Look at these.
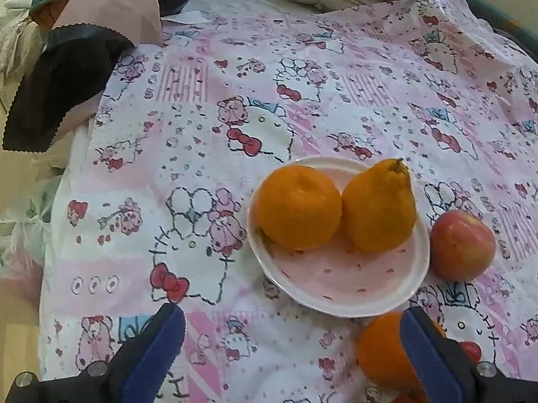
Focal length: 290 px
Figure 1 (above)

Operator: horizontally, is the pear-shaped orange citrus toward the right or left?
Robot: right
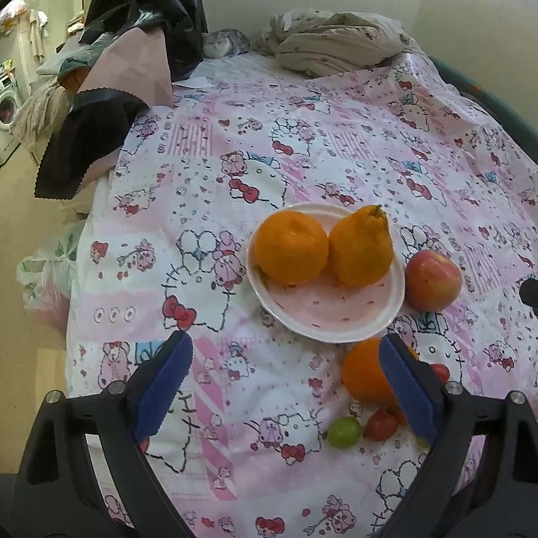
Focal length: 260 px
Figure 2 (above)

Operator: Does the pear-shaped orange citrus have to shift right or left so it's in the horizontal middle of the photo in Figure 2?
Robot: left
